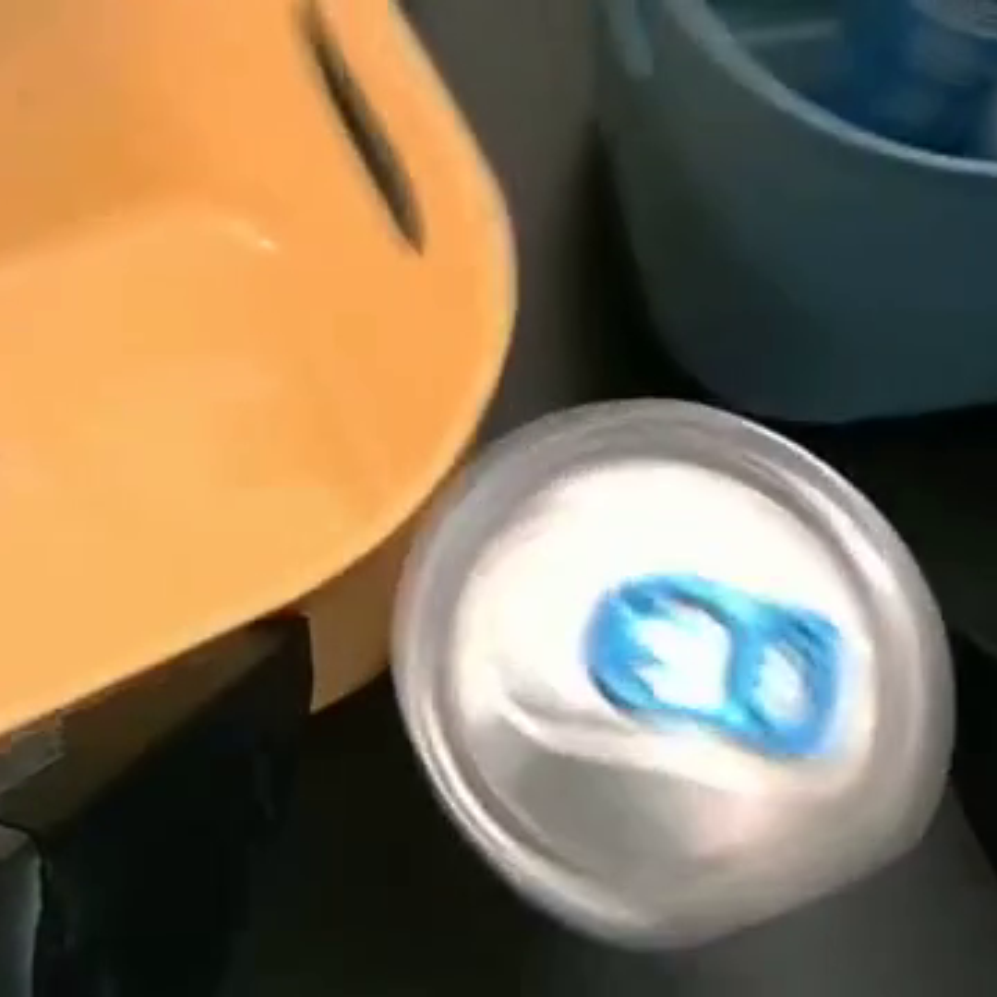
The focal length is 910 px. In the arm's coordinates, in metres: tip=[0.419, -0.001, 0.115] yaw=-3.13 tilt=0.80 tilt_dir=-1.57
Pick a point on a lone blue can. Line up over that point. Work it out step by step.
Lone blue can: pixel (663, 660)
Going straight down, the gripper lands at: (622, 654)
Offset right in the image ~ 0.002 m
Offset up in the image ~ -0.005 m
Image right, in the arm's axes = (cos(yaw), sin(yaw)) = (cos(-3.13), sin(-3.13)) = (-1.000, -0.012)
Image up, in the arm's axes = (-sin(yaw), cos(yaw)) = (0.012, -1.000)
Move = offset right * image right + offset up * image up = 0.002 * (-1.000, -0.012) + (-0.005) * (0.012, -1.000) = (-0.002, 0.005) m
Goal = tip + move = (0.419, -0.001) + (-0.002, 0.005) = (0.417, 0.004) m
Length of the move = sqrt((-0.002)**2 + 0.005**2) = 0.005 m
Lined up before the move (within 0.02 m)? 0.005 < 0.02, so yes
